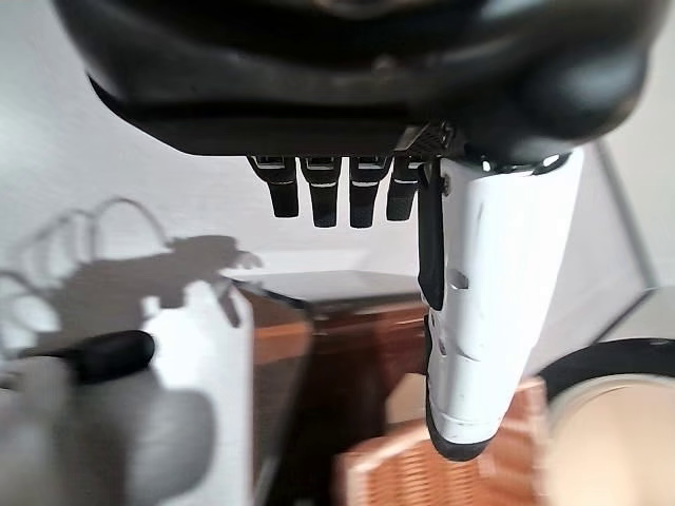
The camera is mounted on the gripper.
<question>Which one is deeper in the image, the spot at x=634, y=143 or the spot at x=11, y=227?</question>
<answer>The spot at x=634, y=143.</answer>
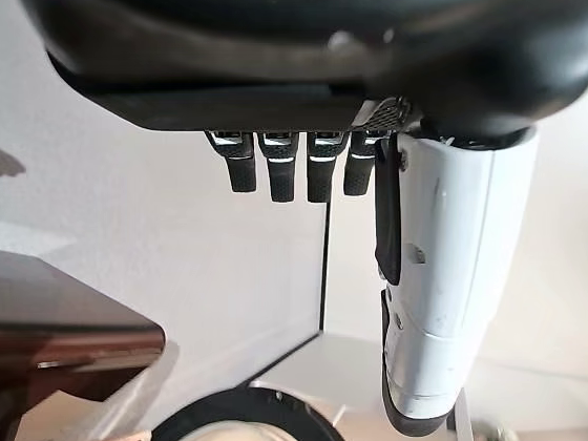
<question>Which one is deeper in the image, the spot at x=527, y=366 or the spot at x=194, y=323?</question>
<answer>The spot at x=527, y=366.</answer>
